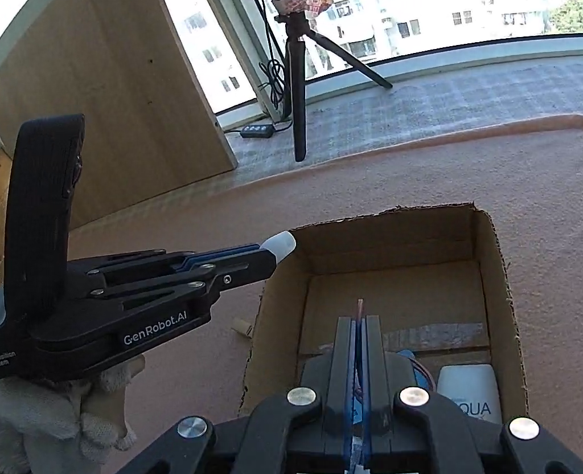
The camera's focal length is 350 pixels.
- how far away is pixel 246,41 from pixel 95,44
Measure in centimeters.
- 24.2 cm
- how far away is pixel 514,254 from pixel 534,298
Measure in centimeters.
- 4.6 cm
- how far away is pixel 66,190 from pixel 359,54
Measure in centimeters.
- 53.5 cm
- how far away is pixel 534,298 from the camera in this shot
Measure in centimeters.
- 22.1 cm
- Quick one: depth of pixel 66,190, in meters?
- 0.115 m
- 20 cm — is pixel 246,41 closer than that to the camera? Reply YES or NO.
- NO
